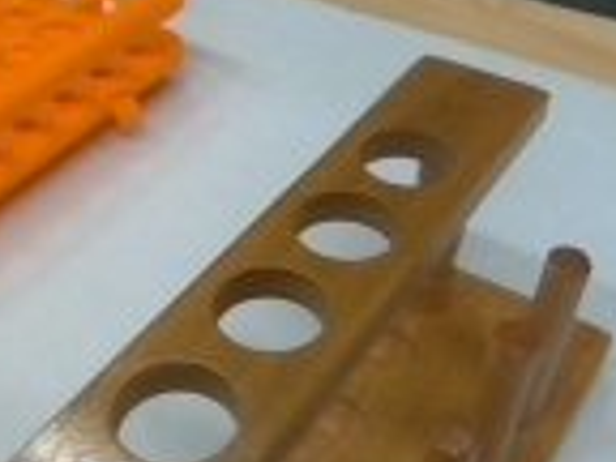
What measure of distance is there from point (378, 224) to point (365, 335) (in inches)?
1.41

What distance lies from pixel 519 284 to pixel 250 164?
108 mm

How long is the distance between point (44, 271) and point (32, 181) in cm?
5.1

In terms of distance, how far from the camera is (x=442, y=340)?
10.77 inches

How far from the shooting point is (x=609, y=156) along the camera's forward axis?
1.217 feet

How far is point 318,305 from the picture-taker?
0.615 ft

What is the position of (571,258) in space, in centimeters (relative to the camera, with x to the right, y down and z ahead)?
(5.7, 0.6, 21.7)

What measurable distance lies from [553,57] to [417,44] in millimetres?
76

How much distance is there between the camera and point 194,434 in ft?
0.86

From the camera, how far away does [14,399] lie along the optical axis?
0.27 meters

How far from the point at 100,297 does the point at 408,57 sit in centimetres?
19.2

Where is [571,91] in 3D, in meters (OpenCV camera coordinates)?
(0.107, -0.058, 0.405)

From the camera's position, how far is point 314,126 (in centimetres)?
37.9

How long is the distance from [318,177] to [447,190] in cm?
2.8

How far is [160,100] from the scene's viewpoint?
38.9 centimetres

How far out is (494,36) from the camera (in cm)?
48.1

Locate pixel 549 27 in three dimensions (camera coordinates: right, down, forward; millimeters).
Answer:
(119, -103, 489)

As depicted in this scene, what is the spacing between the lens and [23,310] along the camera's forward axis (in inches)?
11.58
